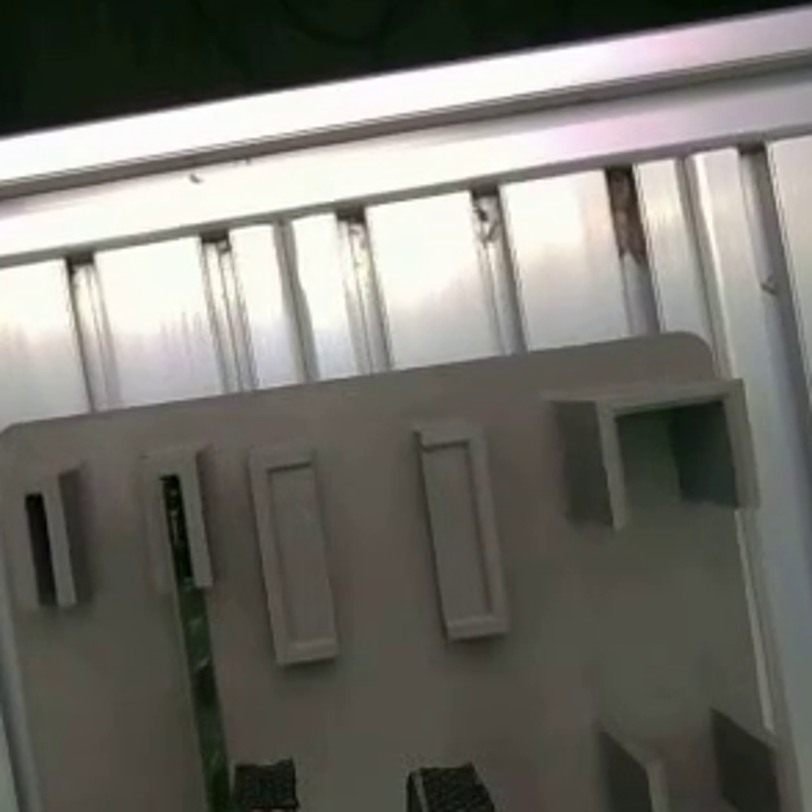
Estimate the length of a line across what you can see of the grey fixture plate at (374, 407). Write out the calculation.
Actual size ≈ 20.7 cm
Opposite edges: (31, 753), (751, 657)
Size in the image = √((751 - 31)² + (753 - 657)²) = 726 px
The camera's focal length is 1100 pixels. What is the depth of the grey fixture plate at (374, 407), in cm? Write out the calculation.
Distance = focal length · actual size / size in the image = 1100 · 20.7 / 726 = 31.4 cm
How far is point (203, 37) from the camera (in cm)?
113.4
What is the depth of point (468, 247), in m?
0.318
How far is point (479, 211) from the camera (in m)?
0.324
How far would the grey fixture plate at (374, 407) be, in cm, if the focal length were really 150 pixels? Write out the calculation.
Distance = focal length · actual size / size in the image = 150 · 20.7 / 726 = 4.3 cm
